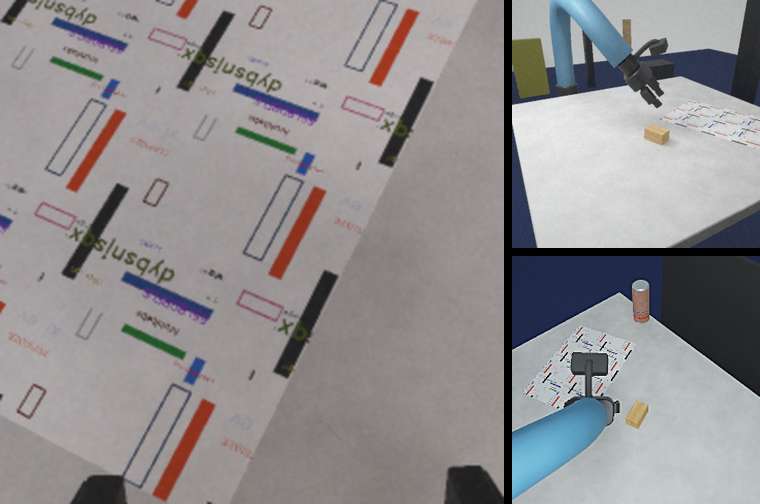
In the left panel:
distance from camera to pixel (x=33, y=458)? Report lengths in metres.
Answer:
0.222 m
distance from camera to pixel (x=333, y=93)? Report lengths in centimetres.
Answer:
26.0 cm
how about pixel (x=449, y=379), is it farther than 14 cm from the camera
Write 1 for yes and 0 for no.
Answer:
1
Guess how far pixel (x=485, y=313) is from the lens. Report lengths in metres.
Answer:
0.217 m
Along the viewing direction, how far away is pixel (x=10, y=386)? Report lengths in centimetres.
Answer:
23.3 cm
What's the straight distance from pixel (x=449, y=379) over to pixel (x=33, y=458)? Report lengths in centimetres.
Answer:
14.0 cm
